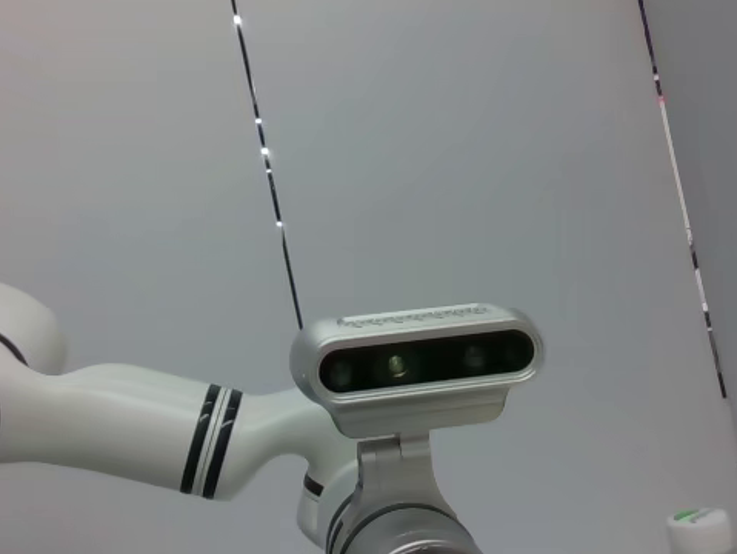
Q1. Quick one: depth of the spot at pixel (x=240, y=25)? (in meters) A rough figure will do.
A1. 0.88 meters

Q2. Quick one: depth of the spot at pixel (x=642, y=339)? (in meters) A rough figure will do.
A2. 0.93 meters

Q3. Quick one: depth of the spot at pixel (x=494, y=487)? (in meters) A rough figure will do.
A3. 0.91 meters

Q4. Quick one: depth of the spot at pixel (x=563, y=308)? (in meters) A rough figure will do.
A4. 0.92 meters

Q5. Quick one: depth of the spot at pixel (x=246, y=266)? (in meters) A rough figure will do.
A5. 0.88 meters

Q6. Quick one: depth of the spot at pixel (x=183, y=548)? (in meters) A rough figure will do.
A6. 0.87 meters

